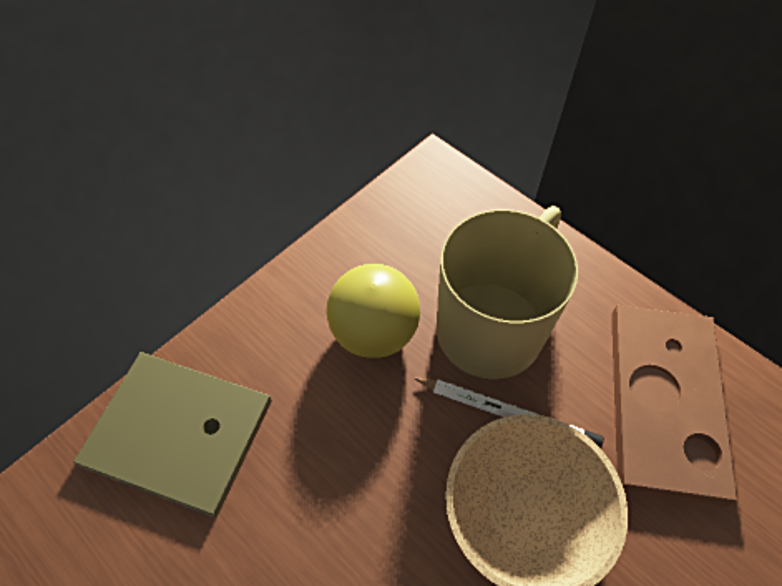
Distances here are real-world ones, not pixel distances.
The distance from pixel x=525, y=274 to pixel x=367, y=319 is 13 cm.
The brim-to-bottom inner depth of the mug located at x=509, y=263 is 9 cm.
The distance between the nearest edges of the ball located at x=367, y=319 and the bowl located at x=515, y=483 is 8 cm.
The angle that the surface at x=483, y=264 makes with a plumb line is 3°.
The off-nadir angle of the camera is 32°.
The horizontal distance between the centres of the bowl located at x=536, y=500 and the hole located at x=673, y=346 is 17 cm.
